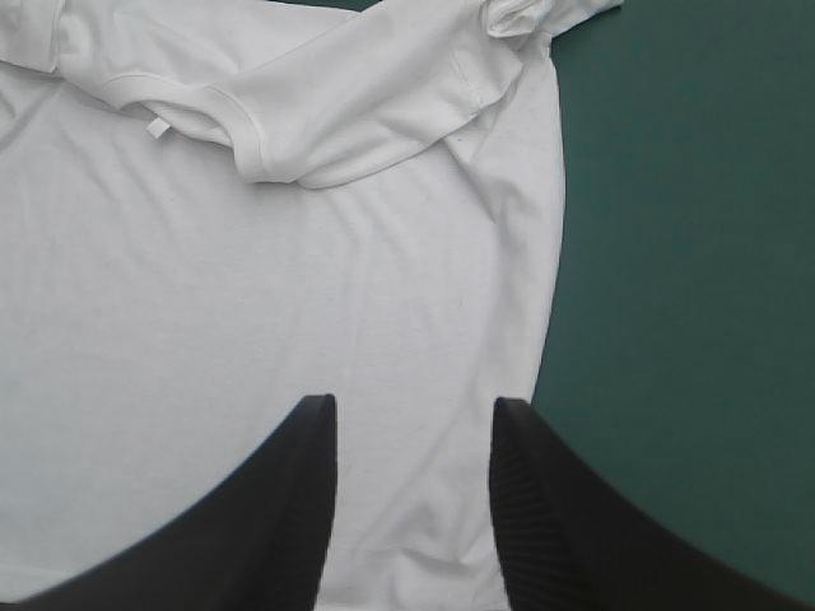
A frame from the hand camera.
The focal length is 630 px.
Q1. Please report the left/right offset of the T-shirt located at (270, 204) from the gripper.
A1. 10.1 cm left.

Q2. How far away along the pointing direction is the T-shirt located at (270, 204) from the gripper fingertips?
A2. 34.3 cm.

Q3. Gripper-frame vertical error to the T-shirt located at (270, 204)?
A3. 4.0 cm down.

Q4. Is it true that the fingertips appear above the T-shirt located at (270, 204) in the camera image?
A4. No.

